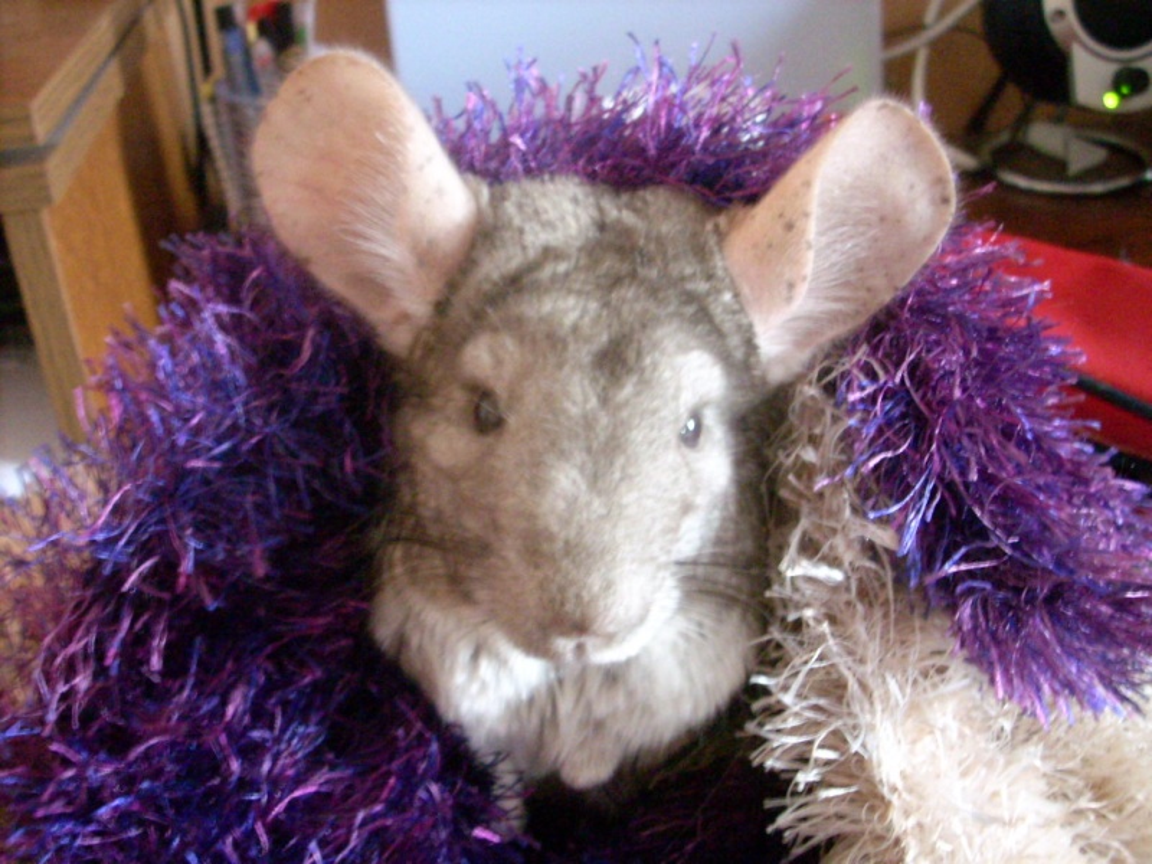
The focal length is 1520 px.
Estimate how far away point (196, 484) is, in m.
0.359
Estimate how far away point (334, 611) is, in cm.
37.8
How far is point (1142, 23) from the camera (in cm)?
66.6
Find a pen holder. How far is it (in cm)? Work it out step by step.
Pixel: (235, 151)
Edges: (225, 81), (244, 226)
Size in pixels = sqrt((244 - 225)^2 + (226 - 81)^2) = 146 px
Real size ≈ 6.0 cm
Distance = focal length * real size / size in pixels = 1520 * 6.0 / 146 = 62.5 cm
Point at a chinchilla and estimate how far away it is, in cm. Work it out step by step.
Pixel: (581, 403)
Edges: (575, 179), (586, 784)
Size in pixels = sqrt((586 - 575)^2 + (784 - 179)^2) = 605 px
Real size ≈ 14.6 cm
Distance = focal length * real size / size in pixels = 1520 * 14.6 / 605 = 36.7 cm
